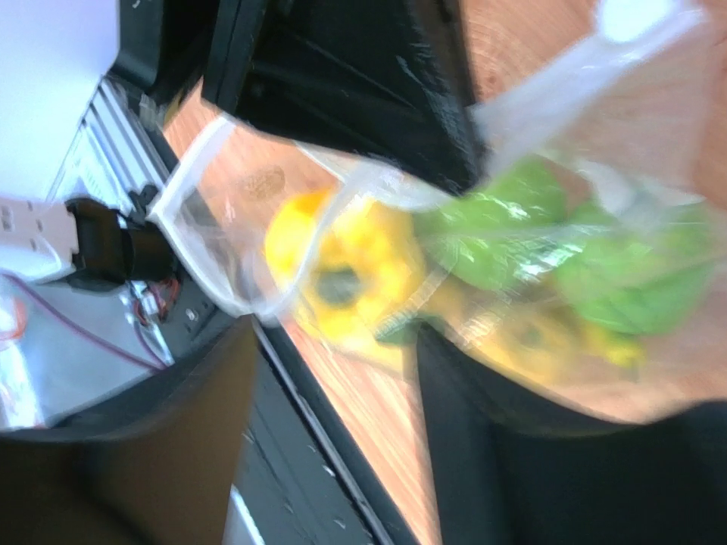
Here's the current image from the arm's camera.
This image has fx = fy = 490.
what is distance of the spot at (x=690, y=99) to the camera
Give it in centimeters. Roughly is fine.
29 cm
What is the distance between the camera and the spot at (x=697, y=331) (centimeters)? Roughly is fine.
29 cm
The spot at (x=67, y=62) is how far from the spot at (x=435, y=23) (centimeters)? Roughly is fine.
69 cm
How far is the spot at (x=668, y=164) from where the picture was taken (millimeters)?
298 mm
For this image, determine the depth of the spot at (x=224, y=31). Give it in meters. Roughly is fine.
0.12 m
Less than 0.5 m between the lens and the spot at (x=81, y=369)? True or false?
false
